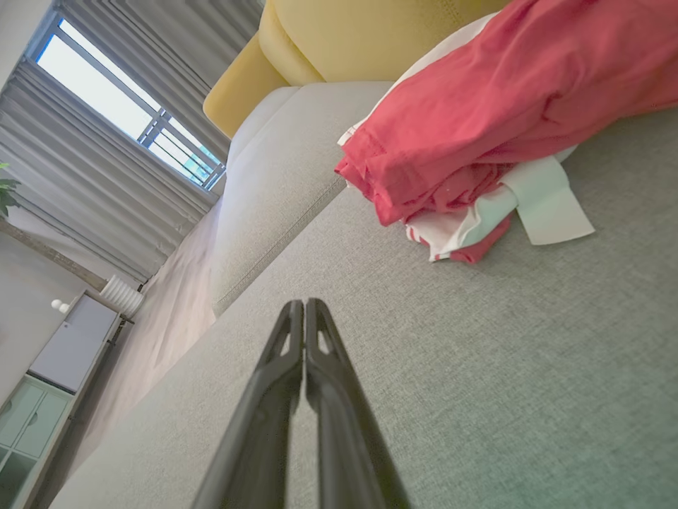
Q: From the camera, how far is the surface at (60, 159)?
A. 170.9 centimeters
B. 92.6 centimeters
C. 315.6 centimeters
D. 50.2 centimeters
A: C. 315.6 centimeters
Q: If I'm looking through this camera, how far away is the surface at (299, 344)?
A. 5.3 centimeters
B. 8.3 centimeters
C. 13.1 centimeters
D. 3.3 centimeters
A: B. 8.3 centimeters
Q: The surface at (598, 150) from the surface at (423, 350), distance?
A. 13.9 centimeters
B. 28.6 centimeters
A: A. 13.9 centimeters
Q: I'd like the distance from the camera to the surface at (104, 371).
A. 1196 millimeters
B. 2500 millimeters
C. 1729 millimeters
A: B. 2500 millimeters
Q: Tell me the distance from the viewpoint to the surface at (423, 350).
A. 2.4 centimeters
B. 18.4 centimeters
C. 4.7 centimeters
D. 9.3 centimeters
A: B. 18.4 centimeters
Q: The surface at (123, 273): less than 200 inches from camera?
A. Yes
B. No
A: A. Yes
